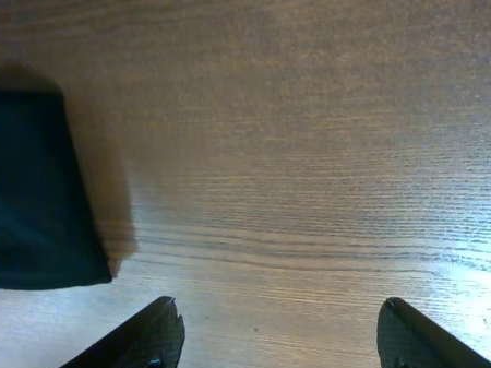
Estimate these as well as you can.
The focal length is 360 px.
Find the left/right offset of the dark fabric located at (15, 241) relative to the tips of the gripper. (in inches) About 8.3 inches left, I think.
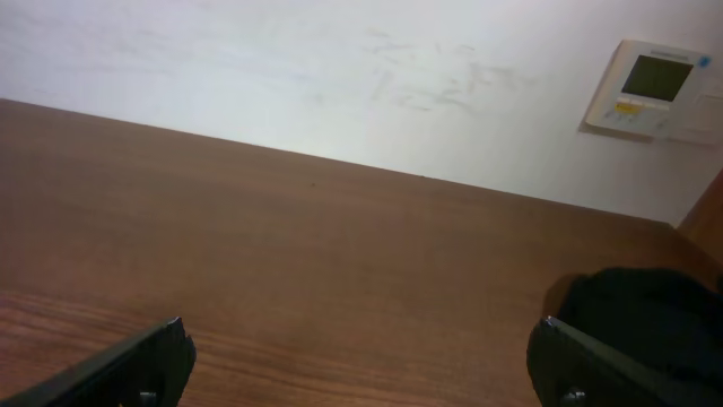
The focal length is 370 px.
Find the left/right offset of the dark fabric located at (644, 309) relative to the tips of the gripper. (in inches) About 10.3 inches right, I think.
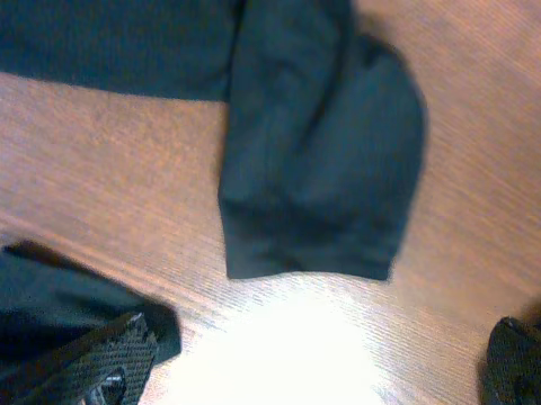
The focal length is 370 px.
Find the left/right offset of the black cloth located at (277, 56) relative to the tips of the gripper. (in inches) About 1.1 inches left, I think.
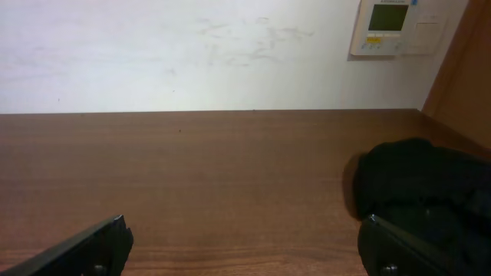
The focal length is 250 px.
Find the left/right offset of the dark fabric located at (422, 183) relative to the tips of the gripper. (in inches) About 9.1 inches right, I think.
